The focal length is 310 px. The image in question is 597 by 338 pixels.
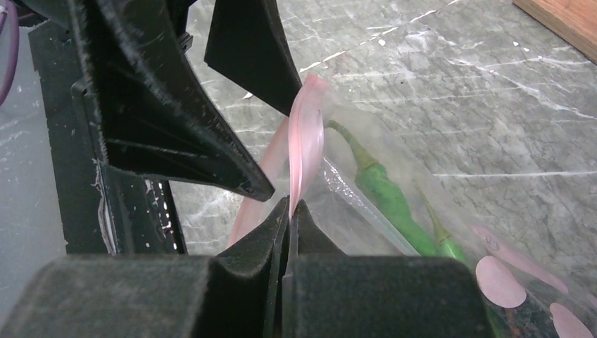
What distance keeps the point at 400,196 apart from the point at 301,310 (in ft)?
0.795

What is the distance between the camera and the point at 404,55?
299 mm

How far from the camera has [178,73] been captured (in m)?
0.107

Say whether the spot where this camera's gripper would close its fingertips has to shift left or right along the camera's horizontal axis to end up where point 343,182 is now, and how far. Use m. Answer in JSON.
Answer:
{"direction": "right", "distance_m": 0.041}

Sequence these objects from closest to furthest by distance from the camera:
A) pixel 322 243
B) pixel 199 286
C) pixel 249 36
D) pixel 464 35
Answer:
pixel 199 286
pixel 322 243
pixel 249 36
pixel 464 35

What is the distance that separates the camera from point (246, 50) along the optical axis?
0.594 ft

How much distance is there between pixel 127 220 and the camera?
30.8 centimetres

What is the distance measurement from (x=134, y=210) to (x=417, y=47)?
1.076 feet

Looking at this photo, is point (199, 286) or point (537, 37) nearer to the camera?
point (199, 286)

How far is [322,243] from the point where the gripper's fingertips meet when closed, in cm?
6.1

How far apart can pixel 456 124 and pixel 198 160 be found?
0.230 metres

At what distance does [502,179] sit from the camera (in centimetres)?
25.6

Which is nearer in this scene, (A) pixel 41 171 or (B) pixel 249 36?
(B) pixel 249 36

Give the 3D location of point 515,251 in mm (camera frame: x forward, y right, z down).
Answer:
(240, 168, 67)

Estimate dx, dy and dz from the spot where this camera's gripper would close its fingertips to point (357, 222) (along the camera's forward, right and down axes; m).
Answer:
(0.116, 0.053, 0.029)

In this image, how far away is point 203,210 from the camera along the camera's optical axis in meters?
0.298

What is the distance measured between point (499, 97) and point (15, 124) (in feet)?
1.748

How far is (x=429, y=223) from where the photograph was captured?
0.248 metres

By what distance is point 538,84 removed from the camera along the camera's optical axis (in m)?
0.269

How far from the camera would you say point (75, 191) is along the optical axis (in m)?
0.325

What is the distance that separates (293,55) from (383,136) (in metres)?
0.129

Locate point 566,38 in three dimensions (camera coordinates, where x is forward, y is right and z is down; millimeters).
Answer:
(272, 236, -116)

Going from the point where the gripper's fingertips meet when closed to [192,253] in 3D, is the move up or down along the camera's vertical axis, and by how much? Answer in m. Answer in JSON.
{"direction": "down", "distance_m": 0.063}

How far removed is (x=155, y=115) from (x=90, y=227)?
0.254m

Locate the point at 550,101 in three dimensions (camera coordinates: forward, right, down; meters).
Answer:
(0.264, 0.216, -0.058)

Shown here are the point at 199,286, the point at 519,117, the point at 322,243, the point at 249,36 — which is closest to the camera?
the point at 199,286
